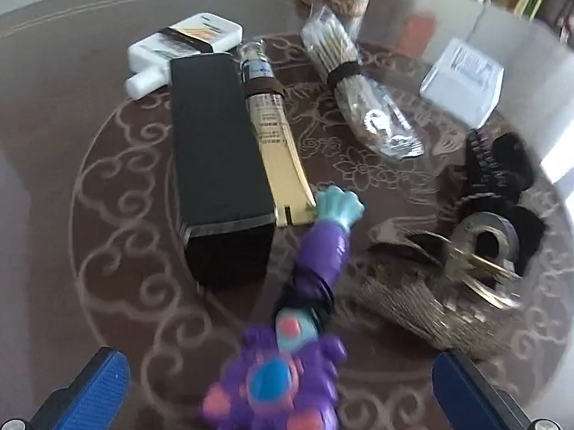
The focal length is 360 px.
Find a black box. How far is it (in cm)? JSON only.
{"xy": [226, 204], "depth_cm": 11.5}
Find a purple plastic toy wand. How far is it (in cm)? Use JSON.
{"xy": [272, 395], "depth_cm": 12.9}
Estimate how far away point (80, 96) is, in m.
0.21
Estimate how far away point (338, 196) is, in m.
0.17
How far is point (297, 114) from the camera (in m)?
0.22
